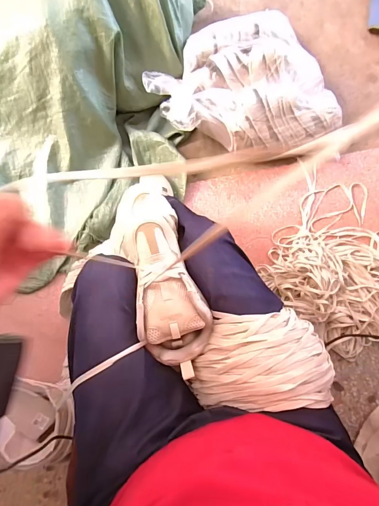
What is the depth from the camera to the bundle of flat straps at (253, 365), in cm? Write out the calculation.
Edges: (192, 364), (333, 364)
Actual span across the line of sight ≈ 18.7 cm
Span in the image = 333 − 192 = 141 px
Focal length ≈ 320 px
Distance = focal length × actual span / span in the image = 320 × 18.7 / 141 = 42.4 cm
